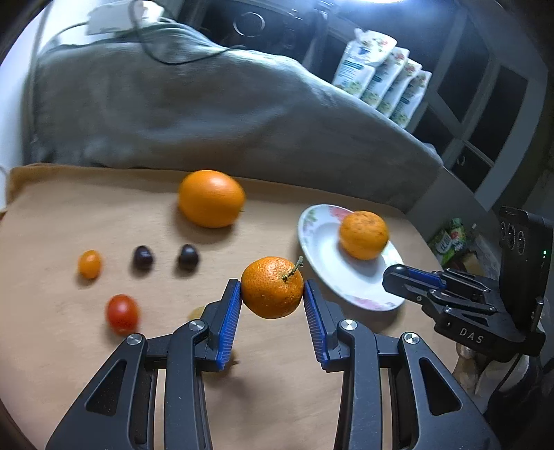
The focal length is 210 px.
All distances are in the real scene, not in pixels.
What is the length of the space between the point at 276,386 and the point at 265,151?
27.1cm

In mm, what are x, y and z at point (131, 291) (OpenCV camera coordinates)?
(-128, 56, 157)

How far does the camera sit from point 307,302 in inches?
4.18

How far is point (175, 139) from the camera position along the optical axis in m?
0.22

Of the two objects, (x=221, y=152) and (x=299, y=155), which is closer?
(x=221, y=152)

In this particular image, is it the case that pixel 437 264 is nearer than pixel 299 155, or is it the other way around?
pixel 299 155

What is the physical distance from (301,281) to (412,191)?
484 mm

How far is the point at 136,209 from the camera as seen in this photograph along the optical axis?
0.712 ft

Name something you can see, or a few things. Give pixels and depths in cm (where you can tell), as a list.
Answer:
- tan cloth (51, 215)
- big orange (211, 198): 21.2 cm
- floral plate (319, 239): 28.3 cm
- kumquat (90, 264)
- stemmed mandarin (271, 287): 10.7 cm
- cherry tomato (122, 313): 12.3 cm

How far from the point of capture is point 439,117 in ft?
3.61

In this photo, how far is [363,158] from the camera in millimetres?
341

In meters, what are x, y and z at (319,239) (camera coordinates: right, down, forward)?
(0.062, 0.013, 0.283)

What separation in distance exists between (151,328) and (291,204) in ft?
0.84

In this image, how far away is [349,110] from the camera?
0.27 metres

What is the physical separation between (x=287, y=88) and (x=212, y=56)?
104 mm

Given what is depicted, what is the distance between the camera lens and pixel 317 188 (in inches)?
14.47

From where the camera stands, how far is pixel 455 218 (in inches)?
24.46

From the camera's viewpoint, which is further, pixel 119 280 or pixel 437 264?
pixel 437 264
